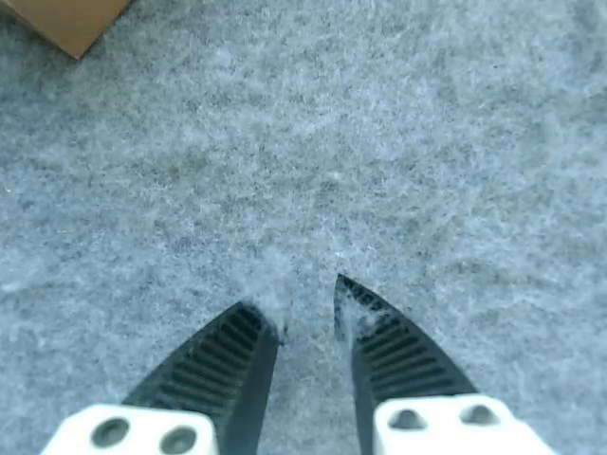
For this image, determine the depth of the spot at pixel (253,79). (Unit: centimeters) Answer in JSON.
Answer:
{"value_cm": 14.0}
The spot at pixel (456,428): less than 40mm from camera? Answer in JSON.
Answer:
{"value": false}
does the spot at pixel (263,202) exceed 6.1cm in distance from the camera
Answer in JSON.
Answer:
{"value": true}
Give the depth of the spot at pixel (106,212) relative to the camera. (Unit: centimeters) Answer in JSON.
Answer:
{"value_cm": 14.1}
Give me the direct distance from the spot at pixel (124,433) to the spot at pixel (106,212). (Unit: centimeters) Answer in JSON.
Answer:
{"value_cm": 8.6}
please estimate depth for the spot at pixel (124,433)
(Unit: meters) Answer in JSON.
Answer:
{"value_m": 0.073}
